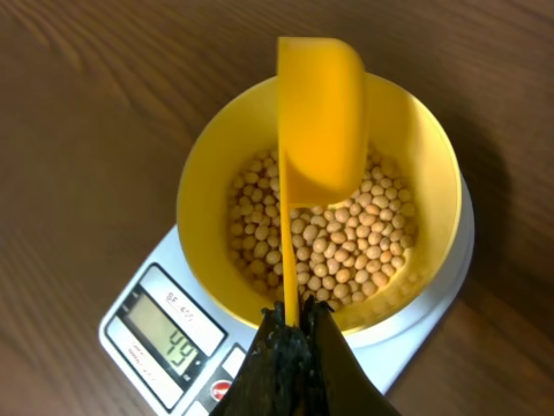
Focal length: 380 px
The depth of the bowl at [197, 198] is 17.8 cm.
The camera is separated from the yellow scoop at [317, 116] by 11.7 cm.
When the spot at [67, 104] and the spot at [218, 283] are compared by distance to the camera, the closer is the spot at [218, 283].
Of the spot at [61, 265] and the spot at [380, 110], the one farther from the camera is the spot at [61, 265].
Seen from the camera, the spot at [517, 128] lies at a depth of 22.2 cm.
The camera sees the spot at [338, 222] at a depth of 18.2 cm.
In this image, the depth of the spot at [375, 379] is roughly 17.9 cm.
